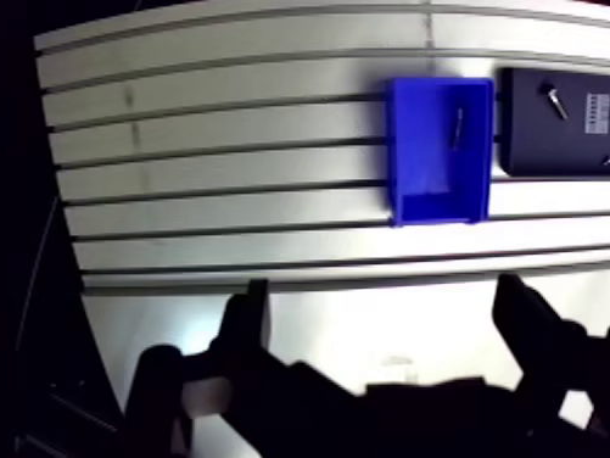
Is the spot at pixel (x=418, y=357) or the spot at pixel (x=28, y=257) the nearer one?
the spot at pixel (x=418, y=357)
What's the depth of the spot at pixel (x=391, y=74) in this frame? No need to be exact. Don't use digits.
four hundred eighty-nine millimetres
Report the depth value at the spot at pixel (x=529, y=51). No need to be exact. Don't use digits.
four hundred sixty-nine millimetres
how far between the spot at pixel (x=28, y=257) and the spot at pixel (x=391, y=74)
No need to be exact. Don't use digits.
one thousand seven hundred ten millimetres
Can you tell how far the spot at pixel (x=604, y=56) is from the camera? No need to be exact. Don't use digits.
four hundred sixty-two millimetres
distance camera the spot at pixel (x=213, y=55)
No need to be exact. Don't use digits.
four hundred eighty-five millimetres
Measure how far the spot at pixel (x=529, y=51) and the spot at pixel (x=418, y=357) are from each other. No need to be exact. Don't use digits.
four hundred twenty millimetres
